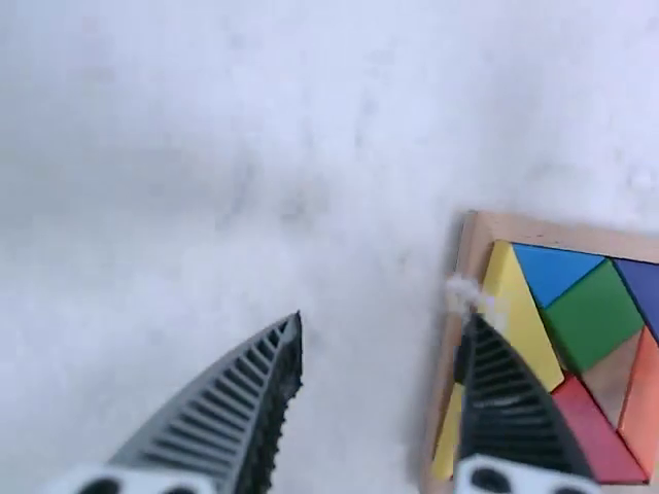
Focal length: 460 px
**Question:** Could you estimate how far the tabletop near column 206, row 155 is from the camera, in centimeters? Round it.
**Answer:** 17 cm

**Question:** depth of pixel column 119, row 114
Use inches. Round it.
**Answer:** 6 in

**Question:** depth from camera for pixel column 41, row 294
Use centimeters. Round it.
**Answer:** 16 cm

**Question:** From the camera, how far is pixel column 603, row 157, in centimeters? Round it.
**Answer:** 19 cm

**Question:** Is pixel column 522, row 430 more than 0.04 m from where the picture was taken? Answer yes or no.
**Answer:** yes

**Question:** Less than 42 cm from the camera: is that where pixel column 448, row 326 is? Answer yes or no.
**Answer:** yes

